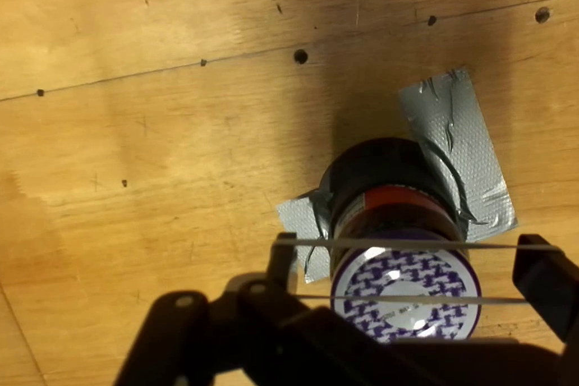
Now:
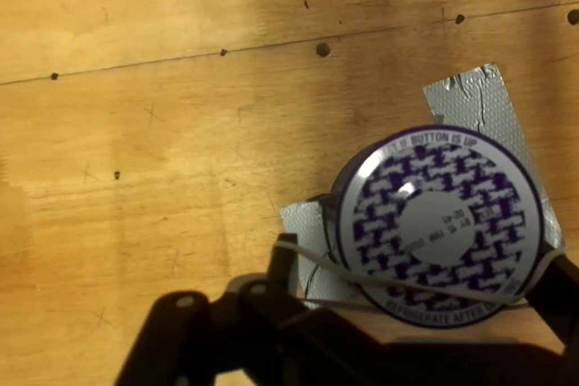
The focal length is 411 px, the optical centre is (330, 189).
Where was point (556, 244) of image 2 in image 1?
[509, 223]
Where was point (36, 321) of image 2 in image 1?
[84, 302]
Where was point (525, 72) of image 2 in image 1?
[493, 72]
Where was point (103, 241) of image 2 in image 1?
[125, 239]
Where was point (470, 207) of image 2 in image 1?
[427, 290]
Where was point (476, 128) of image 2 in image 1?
[446, 128]
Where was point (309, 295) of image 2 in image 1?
[307, 272]
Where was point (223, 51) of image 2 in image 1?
[202, 62]
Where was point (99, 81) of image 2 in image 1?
[86, 95]
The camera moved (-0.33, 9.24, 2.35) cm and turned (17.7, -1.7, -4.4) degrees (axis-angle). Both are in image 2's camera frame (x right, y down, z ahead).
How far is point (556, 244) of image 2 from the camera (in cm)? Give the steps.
Same point in image 1: (509, 223)
Lens distortion: small
Corrected for the turn = (509, 223) rotated by (-17.7, 1.7, 4.4) degrees = (531, 376)
Disparity in y = 376 - 244 = 132 px
Pixels from centre = 376 - 189 = 187 px
Depth = (focal length * move down - pixels from centre * move ahead) / disparity = (411 * 9.24 - 187 * 2.35) / 132 = (3797.64 - 439.45) / 132 = 3358.19 / 132 = 25.4 cm
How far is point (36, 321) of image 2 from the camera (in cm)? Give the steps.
Same point in image 1: (84, 302)
Lens distortion: small
Corrected for the turn = (84, 302) rotated by (-17.7, 1.7, 4.4) degrees = (54, 430)
Disparity in y = 430 - 321 = 109 px
Pixels from centre = 430 - 189 = 241 px
Depth = (focal length * move down - pixels from centre * move ahead) / disparity = (411 * 9.24 - 241 * 2.35) / 109 = (3797.64 - 566.35) / 109 = 3231.29 / 109 = 29.6 cm
